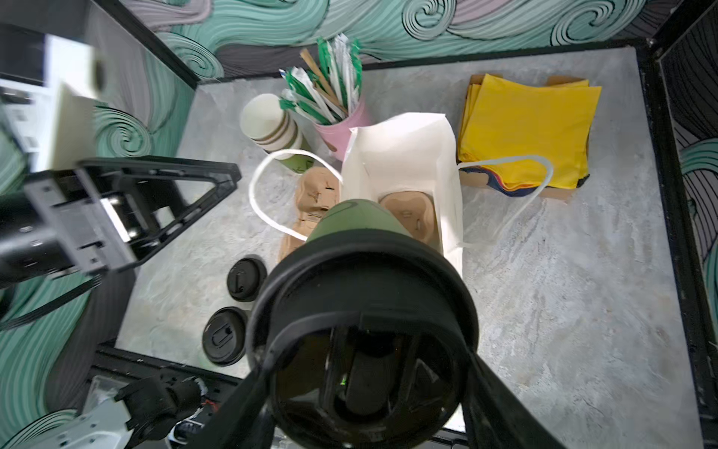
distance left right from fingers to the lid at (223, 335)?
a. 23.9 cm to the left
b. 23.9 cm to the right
a
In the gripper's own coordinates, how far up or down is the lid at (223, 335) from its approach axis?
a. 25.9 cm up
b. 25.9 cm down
b
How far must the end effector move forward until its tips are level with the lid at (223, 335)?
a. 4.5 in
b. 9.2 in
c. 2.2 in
b
